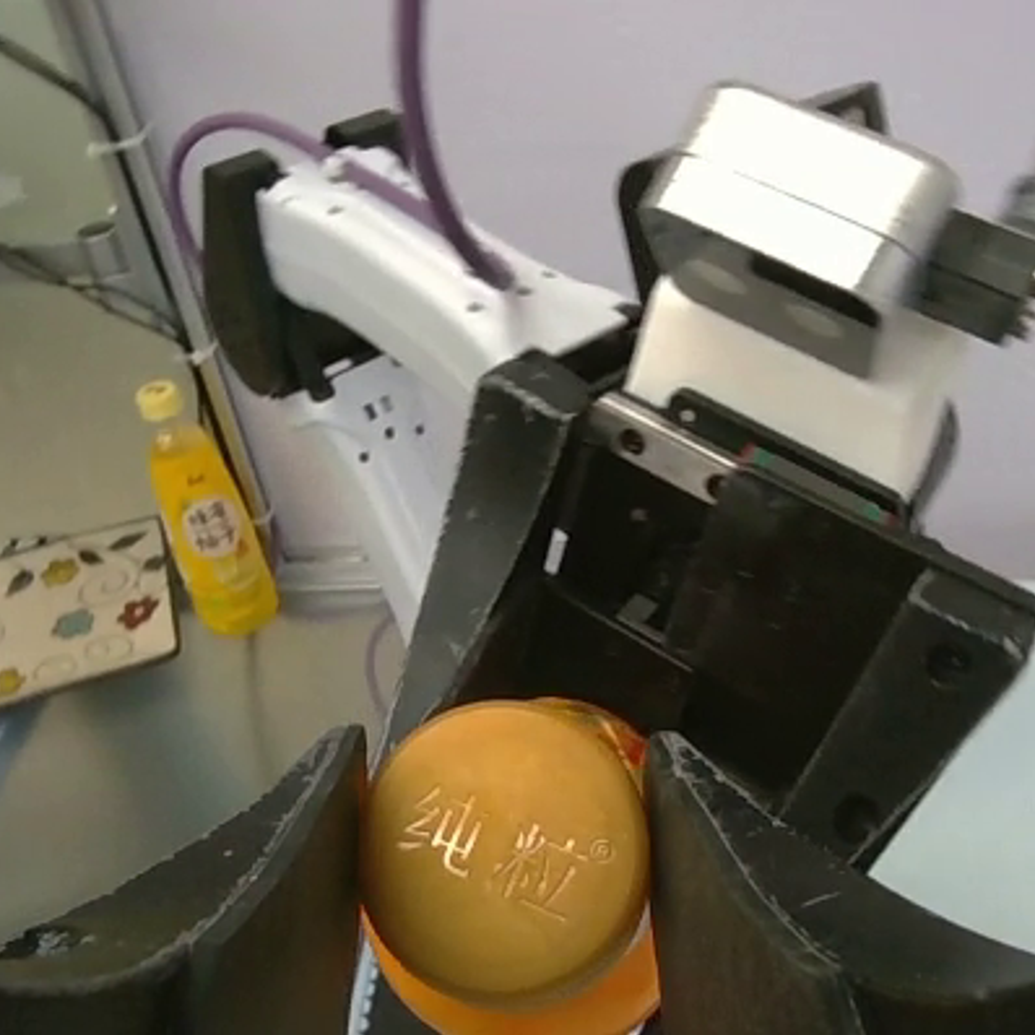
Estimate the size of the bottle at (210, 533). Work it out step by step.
Actual span ≈ 21.9 cm
Edge pixels: (152, 382), (248, 632)
Span in pixels = √((248 − 152)² + (632 − 382)²) = 268 px
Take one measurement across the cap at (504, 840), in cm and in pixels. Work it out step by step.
Actual span ≈ 3.9 cm
Edge pixels: (504, 703), (504, 1007)
Span in pixels = 1007 − 703 = 304 px
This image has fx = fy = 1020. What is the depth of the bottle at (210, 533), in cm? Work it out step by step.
Depth = focal length × actual span ÷ span in pixels = 1020 × 21.9 ÷ 268 = 83.4 cm
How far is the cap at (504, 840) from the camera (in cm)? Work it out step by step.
Depth = focal length × actual span ÷ span in pixels = 1020 × 3.9 ÷ 304 = 13.1 cm
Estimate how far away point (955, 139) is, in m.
0.653
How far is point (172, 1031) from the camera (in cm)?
5.5
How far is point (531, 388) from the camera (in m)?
0.203
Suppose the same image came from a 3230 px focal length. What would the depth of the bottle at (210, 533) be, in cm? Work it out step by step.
Depth = focal length × actual span ÷ span in pixels = 3230 × 21.9 ÷ 268 = 263.9 cm
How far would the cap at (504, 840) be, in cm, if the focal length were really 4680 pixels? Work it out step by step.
Depth = focal length × actual span ÷ span in pixels = 4680 × 3.9 ÷ 304 = 60.0 cm
